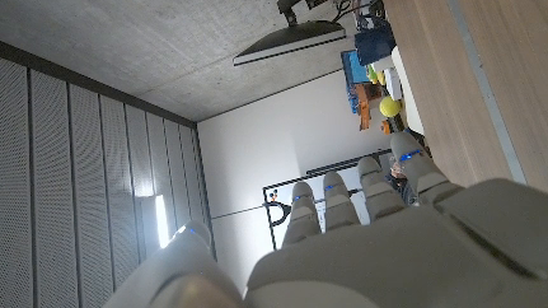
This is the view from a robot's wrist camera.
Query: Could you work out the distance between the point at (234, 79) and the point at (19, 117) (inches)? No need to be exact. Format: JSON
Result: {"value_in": 51}
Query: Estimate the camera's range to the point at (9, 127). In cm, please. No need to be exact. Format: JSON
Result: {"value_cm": 125}
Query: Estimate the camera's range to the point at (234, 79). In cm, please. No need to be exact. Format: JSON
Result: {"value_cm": 216}
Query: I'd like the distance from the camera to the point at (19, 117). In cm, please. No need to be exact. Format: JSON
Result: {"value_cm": 129}
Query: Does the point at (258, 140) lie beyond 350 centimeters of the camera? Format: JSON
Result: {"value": false}
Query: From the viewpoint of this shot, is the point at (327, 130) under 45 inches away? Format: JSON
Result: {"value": false}
